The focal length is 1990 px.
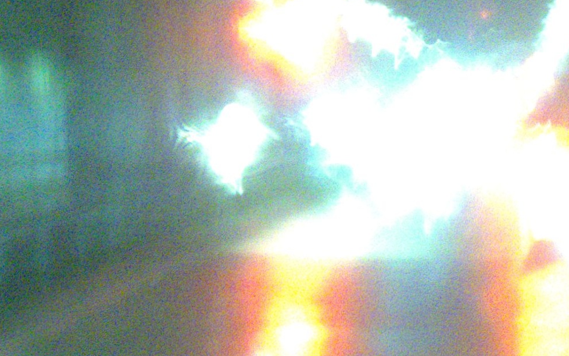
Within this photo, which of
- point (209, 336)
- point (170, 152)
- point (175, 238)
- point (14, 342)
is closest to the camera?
point (14, 342)

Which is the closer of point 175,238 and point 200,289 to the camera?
point 200,289

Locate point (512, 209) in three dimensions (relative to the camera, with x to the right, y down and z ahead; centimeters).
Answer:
(266, 36, 2328)

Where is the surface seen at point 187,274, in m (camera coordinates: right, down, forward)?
(-1.00, 0.98, 20.58)

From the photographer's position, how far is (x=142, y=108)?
27842 mm

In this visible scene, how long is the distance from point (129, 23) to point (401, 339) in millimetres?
13067

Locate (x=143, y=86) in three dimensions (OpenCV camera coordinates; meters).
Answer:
(-1.96, -1.26, 27.83)

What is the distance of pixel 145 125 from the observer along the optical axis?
2784cm

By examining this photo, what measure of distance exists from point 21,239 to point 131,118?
12329mm

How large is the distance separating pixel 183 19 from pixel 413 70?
4551cm

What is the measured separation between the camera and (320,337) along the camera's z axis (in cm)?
1563

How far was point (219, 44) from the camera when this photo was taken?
33.9 m

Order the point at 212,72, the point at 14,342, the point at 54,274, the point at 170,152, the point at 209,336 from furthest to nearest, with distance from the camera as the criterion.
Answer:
the point at 212,72
the point at 170,152
the point at 54,274
the point at 209,336
the point at 14,342

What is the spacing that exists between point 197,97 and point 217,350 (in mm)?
17272

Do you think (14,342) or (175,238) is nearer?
(14,342)

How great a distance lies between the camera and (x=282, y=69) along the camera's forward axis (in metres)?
41.8

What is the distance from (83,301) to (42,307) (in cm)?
97

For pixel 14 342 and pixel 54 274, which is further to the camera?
pixel 54 274

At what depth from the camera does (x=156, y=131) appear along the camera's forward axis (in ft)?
91.7

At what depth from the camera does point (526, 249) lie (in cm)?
2325

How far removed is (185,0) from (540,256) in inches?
349

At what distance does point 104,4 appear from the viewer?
27.7 meters

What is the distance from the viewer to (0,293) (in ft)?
55.0
